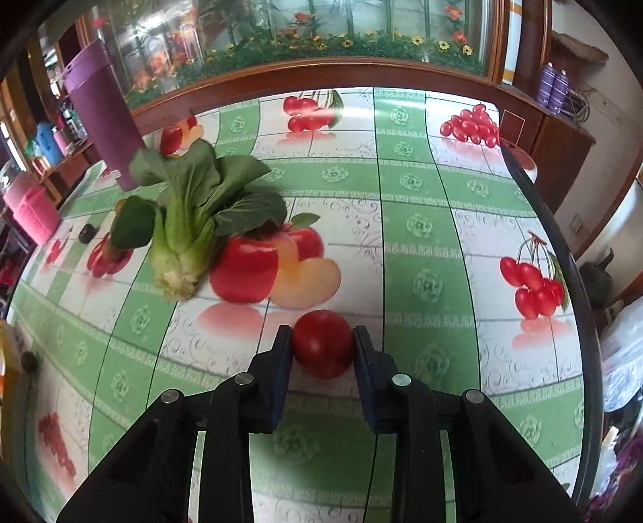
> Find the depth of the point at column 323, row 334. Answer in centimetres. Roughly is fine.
About 10 cm.
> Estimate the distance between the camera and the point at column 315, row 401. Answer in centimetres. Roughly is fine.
Roughly 11 cm from the viewpoint.
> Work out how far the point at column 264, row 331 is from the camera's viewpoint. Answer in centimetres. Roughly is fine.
13 cm or so.
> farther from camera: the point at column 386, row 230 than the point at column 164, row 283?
Yes
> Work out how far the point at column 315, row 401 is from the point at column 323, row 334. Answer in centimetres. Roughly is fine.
Estimated: 4 cm.
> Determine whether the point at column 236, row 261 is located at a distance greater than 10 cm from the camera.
Yes
